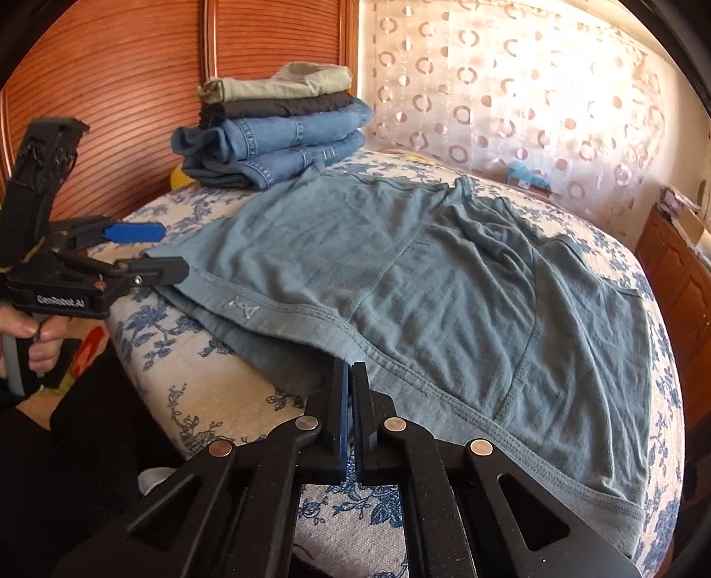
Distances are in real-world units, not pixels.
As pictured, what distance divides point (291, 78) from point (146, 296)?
398mm

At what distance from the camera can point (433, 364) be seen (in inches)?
5.46

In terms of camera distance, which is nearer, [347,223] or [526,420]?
[526,420]

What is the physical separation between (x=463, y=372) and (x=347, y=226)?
0.523 feet

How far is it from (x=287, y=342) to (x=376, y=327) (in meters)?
0.050

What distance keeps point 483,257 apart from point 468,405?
0.134 meters

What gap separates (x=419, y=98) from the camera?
170.2cm

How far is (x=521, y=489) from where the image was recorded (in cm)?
4.8

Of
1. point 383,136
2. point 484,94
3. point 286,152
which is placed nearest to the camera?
point 286,152

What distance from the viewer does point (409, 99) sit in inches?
68.78

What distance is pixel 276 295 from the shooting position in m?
0.172

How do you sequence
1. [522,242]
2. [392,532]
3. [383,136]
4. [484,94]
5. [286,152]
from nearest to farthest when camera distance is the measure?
[392,532]
[522,242]
[286,152]
[484,94]
[383,136]

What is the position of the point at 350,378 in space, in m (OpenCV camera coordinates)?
(-0.002, 0.038, 0.113)

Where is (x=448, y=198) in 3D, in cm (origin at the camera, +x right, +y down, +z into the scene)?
(10.4, -10.1, 28.7)

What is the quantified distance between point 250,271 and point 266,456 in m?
0.152

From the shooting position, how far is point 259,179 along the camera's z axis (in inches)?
11.71

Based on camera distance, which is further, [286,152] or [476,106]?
[476,106]

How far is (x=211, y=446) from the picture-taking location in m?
0.061

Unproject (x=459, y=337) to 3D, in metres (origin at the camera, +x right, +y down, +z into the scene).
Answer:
(0.061, 0.028, 0.152)

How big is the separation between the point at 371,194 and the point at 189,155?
0.837 feet

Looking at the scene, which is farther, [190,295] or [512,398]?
[190,295]

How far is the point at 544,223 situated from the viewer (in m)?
0.293

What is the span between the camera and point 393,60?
62.61 inches
